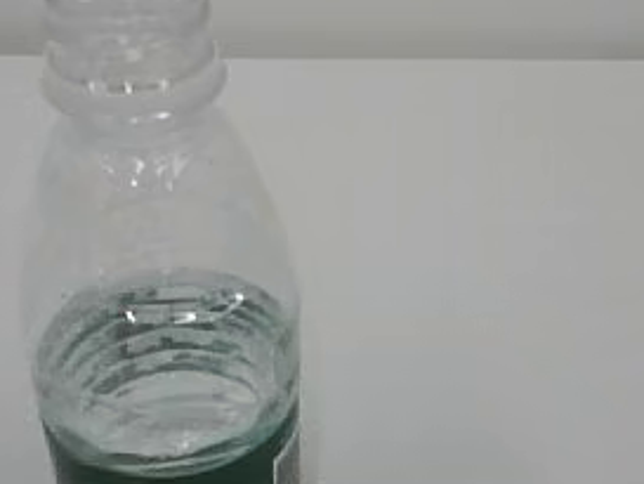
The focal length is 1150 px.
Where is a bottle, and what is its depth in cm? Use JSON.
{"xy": [161, 296], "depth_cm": 23.5}
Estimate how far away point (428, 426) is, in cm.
37.1
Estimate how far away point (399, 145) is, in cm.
49.6
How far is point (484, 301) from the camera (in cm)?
41.8
